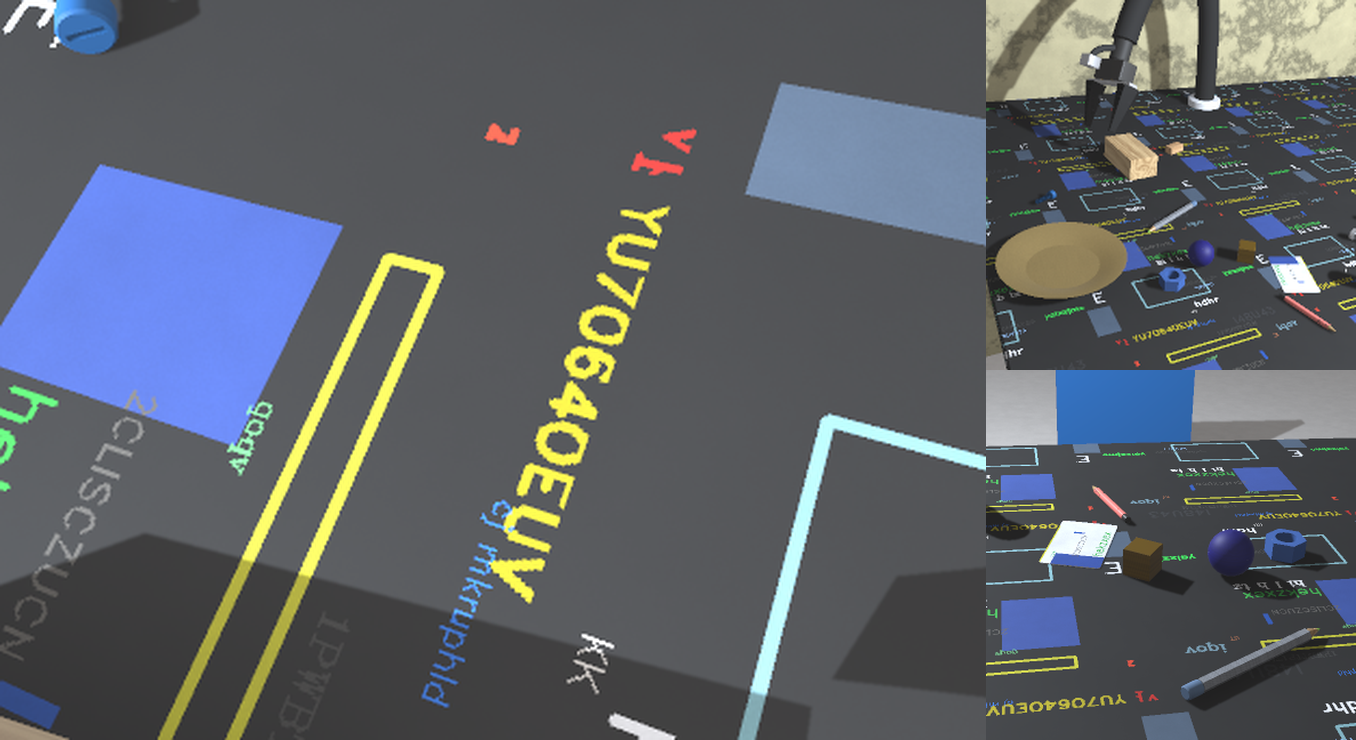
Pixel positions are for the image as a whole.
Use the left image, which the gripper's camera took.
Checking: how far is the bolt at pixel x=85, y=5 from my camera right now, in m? 0.240 meters, roughly.
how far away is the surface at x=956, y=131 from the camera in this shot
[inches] About 8.1 inches from the camera.
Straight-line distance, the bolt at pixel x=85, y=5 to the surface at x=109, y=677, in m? That's roughly 0.163 meters.
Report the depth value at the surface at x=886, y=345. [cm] I'd say 18.8 centimeters.
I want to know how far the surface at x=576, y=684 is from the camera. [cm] Somewhere near 17.0 centimeters.
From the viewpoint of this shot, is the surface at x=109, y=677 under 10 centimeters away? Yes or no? no
